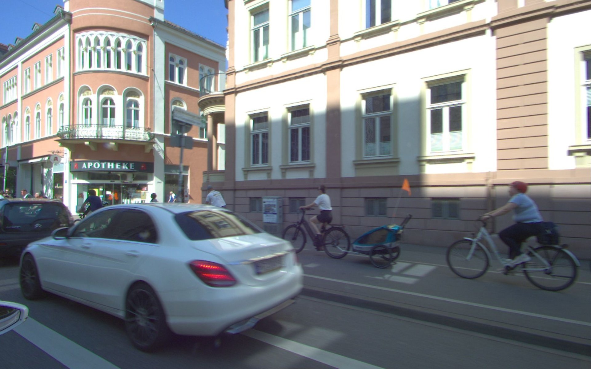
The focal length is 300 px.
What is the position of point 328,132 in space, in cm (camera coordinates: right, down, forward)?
(114, -196, 1065)

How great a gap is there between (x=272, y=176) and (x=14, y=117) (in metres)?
31.7

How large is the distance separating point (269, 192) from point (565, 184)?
8.95 meters

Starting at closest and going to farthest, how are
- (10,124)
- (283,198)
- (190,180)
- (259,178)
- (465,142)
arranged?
(465,142) → (283,198) → (259,178) → (190,180) → (10,124)

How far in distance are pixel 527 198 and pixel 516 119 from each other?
3864 mm

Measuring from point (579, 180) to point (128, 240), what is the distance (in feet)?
31.0

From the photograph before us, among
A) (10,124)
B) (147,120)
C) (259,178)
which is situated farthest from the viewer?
(10,124)

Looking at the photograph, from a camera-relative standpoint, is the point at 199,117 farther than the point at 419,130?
No

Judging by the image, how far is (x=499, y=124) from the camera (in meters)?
7.97

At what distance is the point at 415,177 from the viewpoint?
915cm

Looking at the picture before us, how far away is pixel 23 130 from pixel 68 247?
3171cm

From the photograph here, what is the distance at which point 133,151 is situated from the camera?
21.6m

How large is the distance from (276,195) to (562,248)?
28.4ft

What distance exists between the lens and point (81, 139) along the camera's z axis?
20.1 metres

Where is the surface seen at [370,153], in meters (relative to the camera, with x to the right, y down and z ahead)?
(2.51, -1.18, 10.21)

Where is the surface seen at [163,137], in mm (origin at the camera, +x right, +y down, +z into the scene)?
(-10019, -3830, 22836)

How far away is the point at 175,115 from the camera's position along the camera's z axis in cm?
751

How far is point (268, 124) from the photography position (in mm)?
12170

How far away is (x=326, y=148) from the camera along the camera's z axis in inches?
425

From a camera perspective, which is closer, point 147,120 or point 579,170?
point 579,170

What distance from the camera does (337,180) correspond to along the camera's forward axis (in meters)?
10.4

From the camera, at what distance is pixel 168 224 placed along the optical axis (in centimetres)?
329

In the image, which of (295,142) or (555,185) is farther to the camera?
(295,142)
